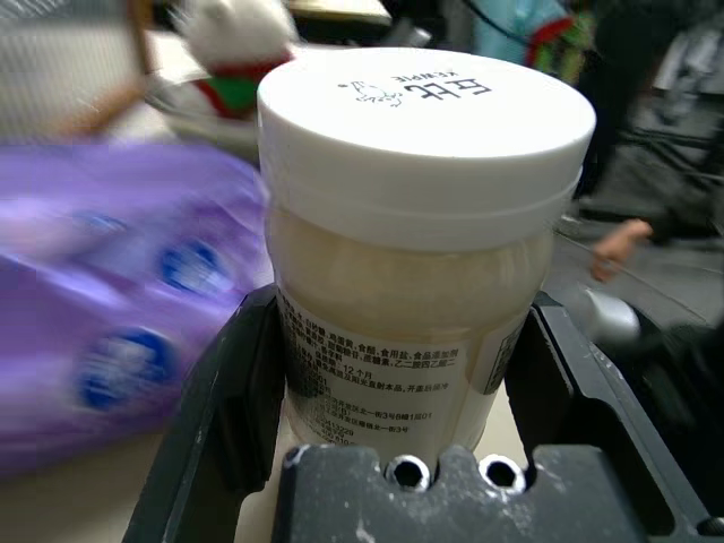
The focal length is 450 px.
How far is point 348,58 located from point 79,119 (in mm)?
333

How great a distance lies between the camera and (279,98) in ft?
0.220

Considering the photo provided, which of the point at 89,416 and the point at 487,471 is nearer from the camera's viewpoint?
the point at 487,471

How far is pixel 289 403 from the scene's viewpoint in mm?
103

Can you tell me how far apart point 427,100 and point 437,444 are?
0.064 m

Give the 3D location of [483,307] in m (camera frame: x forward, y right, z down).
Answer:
(0.068, 0.018, 0.005)

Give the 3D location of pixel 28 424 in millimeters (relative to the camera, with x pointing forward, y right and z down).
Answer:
(115, -86, 39)

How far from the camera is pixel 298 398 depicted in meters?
0.093

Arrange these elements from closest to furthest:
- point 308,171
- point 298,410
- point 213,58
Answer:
point 308,171
point 298,410
point 213,58

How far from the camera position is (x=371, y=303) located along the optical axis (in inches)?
2.63

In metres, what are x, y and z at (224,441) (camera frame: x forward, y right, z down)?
(0.070, -0.022, 0.026)

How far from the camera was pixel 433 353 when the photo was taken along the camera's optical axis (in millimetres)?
72

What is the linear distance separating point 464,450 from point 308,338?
3.1 centimetres

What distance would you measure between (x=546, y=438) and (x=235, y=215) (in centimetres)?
13.1

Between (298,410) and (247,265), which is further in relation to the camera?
(247,265)

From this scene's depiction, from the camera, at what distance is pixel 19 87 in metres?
0.275

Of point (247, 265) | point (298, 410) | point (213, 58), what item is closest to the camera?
point (298, 410)

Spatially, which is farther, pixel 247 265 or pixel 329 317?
pixel 247 265

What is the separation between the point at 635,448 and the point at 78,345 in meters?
0.127

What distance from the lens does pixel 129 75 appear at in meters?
0.407

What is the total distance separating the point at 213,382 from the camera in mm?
71

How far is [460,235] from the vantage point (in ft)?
0.199

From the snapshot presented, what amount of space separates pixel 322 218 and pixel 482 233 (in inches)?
0.87
